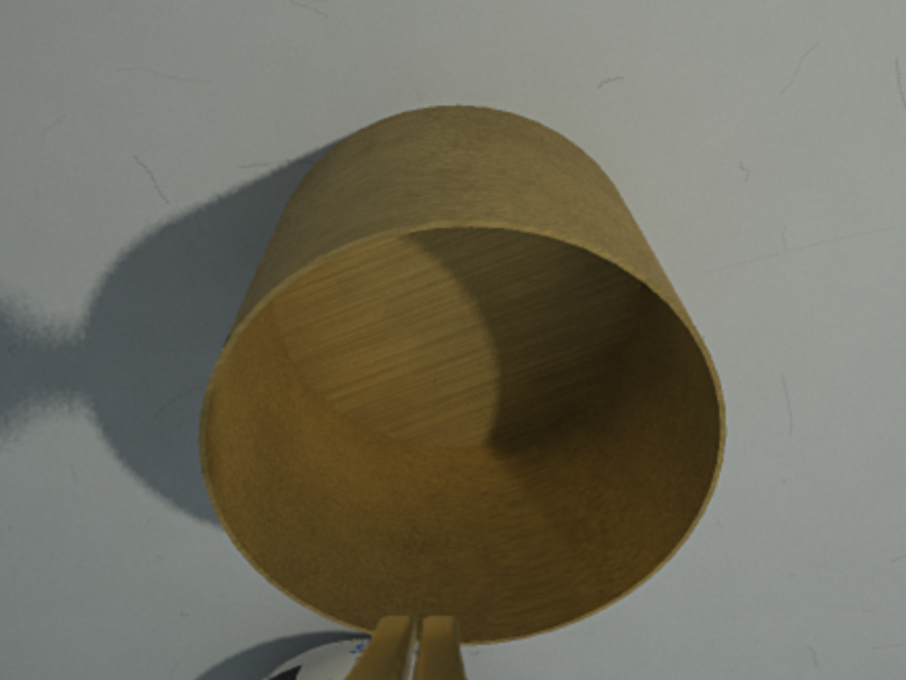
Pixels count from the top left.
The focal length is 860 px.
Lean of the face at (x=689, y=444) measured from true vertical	0°
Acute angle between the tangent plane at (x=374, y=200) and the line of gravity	0°
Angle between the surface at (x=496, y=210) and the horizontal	90°
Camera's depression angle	61°
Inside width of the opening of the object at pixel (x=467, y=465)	14 cm
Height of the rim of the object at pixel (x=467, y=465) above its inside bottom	10 cm
